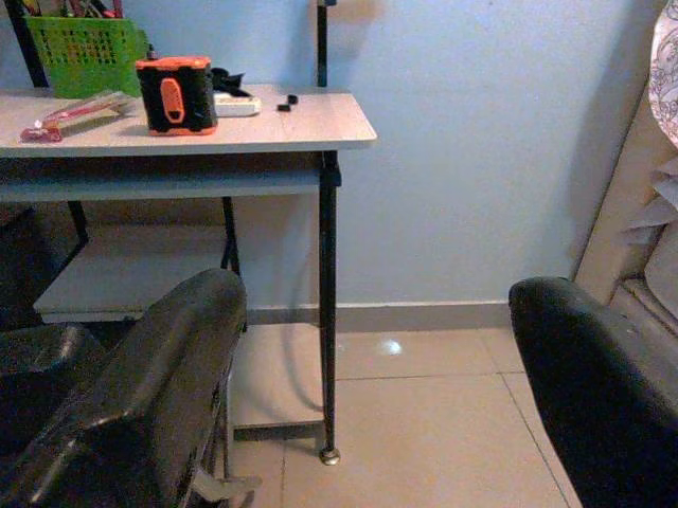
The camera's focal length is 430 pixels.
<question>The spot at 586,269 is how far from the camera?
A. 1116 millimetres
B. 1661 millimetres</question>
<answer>A</answer>
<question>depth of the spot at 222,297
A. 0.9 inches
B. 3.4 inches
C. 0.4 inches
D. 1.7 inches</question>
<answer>B</answer>
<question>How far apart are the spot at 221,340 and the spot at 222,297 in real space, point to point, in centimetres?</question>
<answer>0.8 centimetres</answer>
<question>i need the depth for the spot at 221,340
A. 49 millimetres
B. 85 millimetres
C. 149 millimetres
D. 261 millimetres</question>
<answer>B</answer>
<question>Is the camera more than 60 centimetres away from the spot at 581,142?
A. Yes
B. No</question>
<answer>A</answer>
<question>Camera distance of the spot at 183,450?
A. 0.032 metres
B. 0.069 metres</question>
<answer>B</answer>
